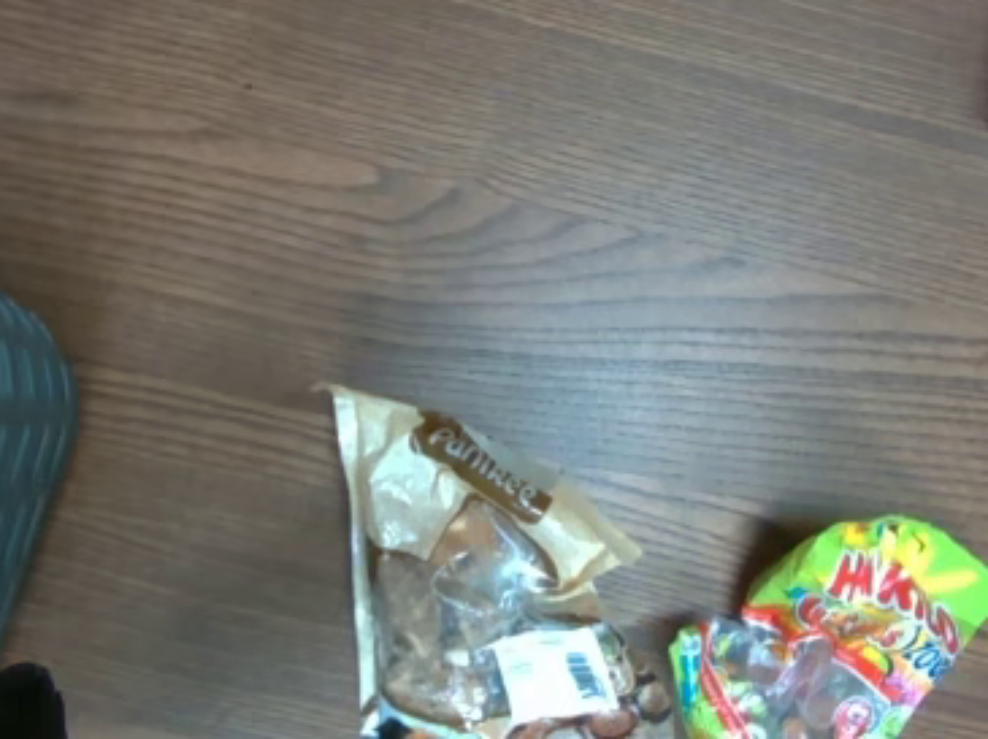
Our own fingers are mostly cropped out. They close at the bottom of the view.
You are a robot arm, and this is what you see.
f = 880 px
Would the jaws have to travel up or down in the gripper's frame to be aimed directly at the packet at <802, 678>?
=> down
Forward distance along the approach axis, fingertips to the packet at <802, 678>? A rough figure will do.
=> 23 cm
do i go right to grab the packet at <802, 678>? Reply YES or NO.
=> YES
